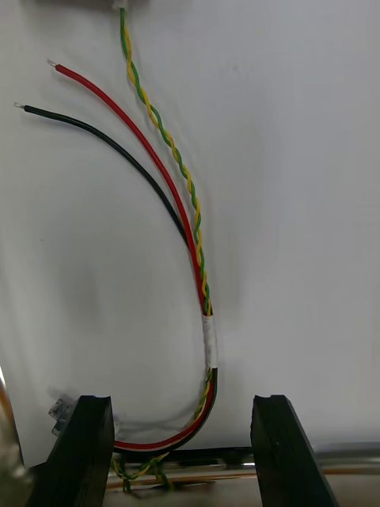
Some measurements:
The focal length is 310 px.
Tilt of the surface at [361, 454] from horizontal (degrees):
62 degrees
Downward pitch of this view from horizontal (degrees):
71 degrees
